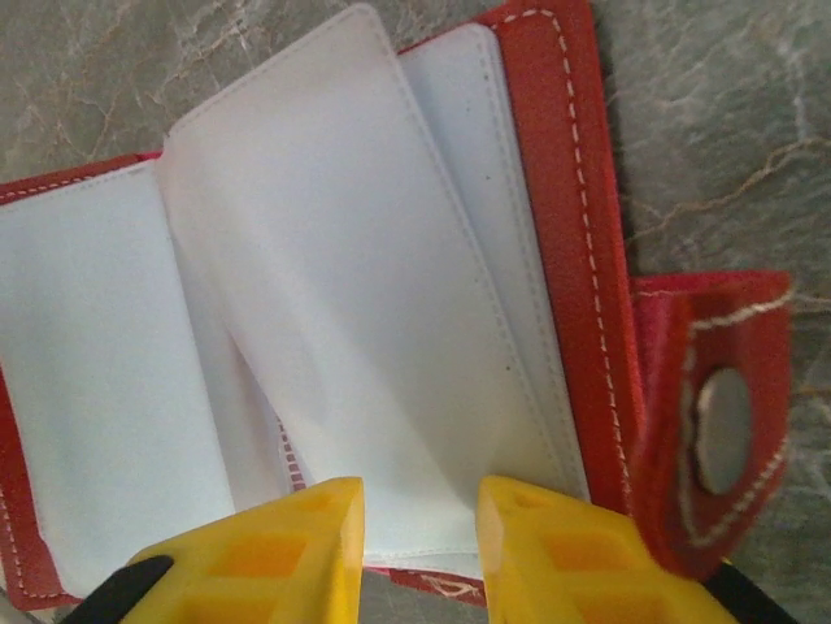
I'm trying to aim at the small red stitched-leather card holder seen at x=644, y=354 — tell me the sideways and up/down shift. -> It needs 31 mm to the right and 35 mm up.
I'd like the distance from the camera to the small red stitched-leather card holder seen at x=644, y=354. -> The camera is 72 mm from the small red stitched-leather card holder seen at x=644, y=354.
